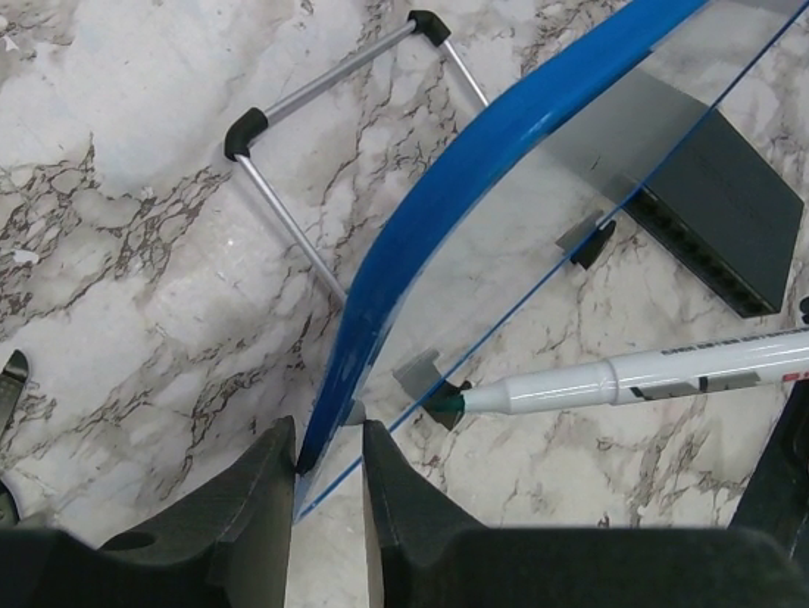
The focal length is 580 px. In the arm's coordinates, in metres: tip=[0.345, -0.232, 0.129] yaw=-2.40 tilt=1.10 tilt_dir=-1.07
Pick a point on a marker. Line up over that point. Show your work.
Marker: at (786, 356)
Spot straight below the gripper: (229, 445)
Offset right in the image ≈ 0.062 m
Offset up in the image ≈ 0.013 m
Image right, in the arm's axes = (cos(yaw), sin(yaw)) = (cos(-2.40), sin(-2.40)) = (-0.737, -0.675)
Image up, in the arm's axes = (-sin(yaw), cos(yaw)) = (0.675, -0.737)
Move = offset right × image right + offset up × image up = 0.062 × (-0.737, -0.675) + 0.013 × (0.675, -0.737) = (-0.037, -0.051) m
New position = tip + move = (0.345, -0.232) + (-0.037, -0.051) = (0.308, -0.283) m
Length of the move = √((-0.037)² + (-0.051)²) = 0.063 m
Lined up to begin with (within 0.02 m)? 0.063 ≥ 0.02, so no
